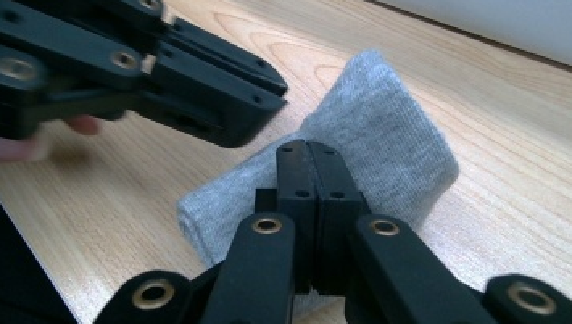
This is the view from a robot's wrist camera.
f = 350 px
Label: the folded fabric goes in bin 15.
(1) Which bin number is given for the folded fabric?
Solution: The folded fabric goes in bin 15.
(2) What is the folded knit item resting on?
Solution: A wood-grain tabletop
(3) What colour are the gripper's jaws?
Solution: The gripper's jaws are black.
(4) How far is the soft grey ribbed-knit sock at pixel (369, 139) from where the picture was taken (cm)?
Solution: 8.5 centimeters
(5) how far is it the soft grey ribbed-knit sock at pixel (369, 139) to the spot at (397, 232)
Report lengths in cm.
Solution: 2.6 centimeters
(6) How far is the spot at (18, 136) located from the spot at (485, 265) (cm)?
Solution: 13.5 centimeters
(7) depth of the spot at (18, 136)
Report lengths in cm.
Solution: 7.8 centimeters
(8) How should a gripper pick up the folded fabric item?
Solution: Pinch a fold and lift gently
